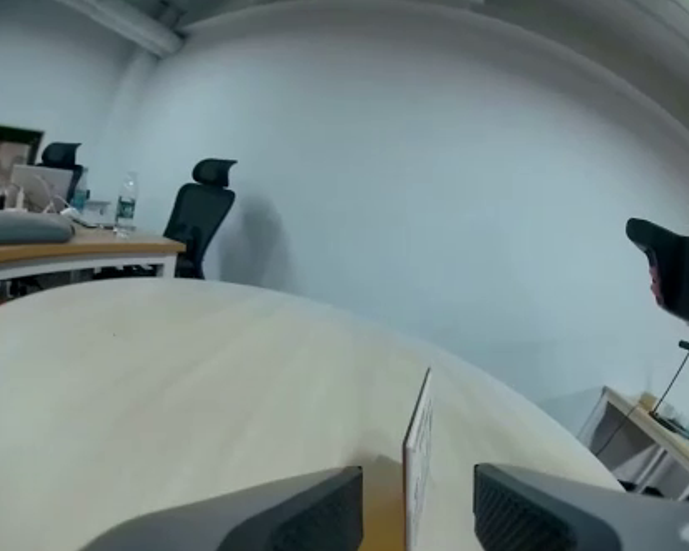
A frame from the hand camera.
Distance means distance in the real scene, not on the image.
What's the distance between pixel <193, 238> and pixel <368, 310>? 105 cm
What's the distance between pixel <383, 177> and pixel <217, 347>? 127 cm
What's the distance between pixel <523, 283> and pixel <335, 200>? 114 cm
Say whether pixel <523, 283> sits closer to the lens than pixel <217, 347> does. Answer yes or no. no
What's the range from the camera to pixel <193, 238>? 139 cm
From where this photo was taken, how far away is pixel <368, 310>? 143 cm
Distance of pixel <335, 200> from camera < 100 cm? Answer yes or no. no
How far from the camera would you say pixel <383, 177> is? 139 cm
